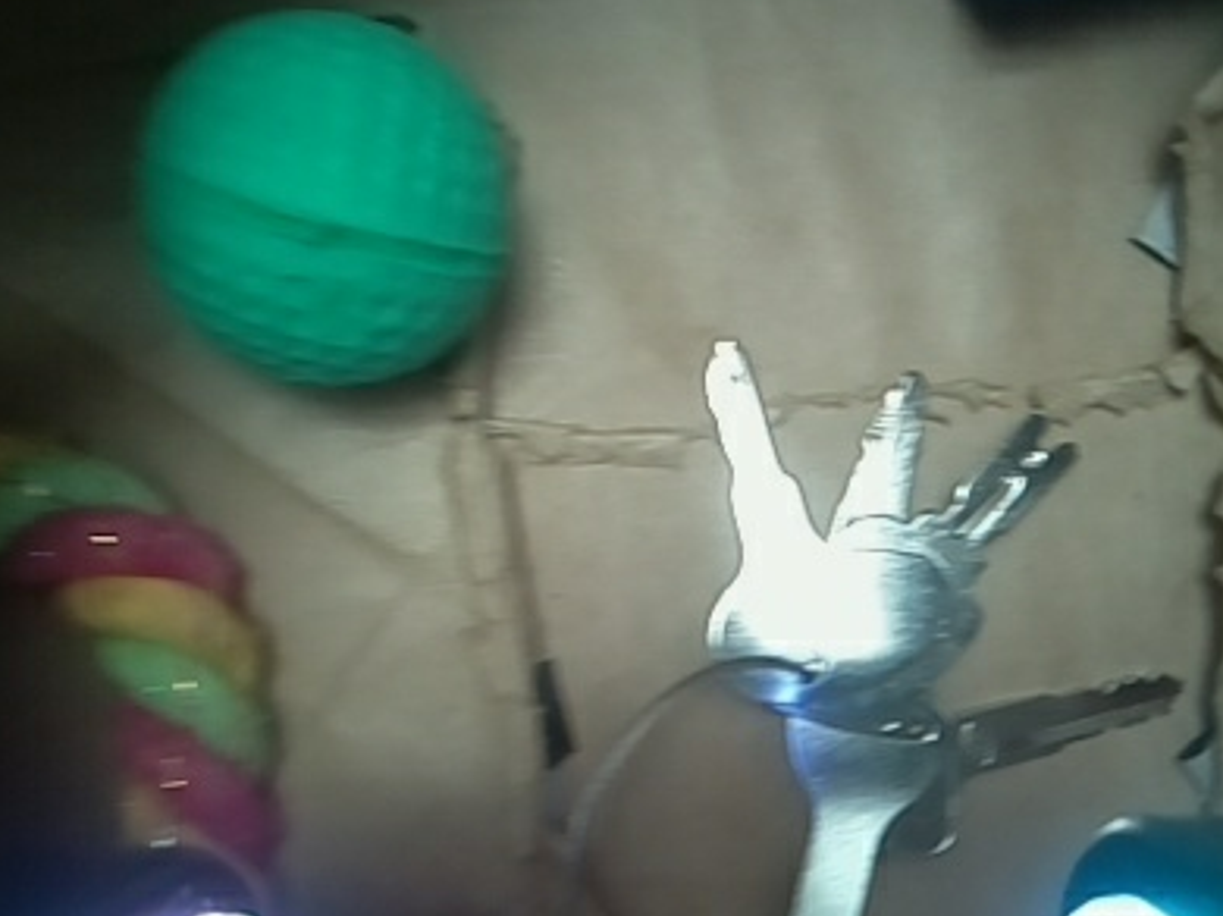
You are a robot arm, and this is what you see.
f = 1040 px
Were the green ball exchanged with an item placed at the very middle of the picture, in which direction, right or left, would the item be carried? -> Left.
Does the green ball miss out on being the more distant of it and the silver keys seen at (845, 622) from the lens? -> Yes.
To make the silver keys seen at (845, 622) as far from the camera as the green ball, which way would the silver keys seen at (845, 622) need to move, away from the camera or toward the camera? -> Toward the camera.
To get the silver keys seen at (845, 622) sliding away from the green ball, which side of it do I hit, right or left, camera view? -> Left.
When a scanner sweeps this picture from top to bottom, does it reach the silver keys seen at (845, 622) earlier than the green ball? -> No.
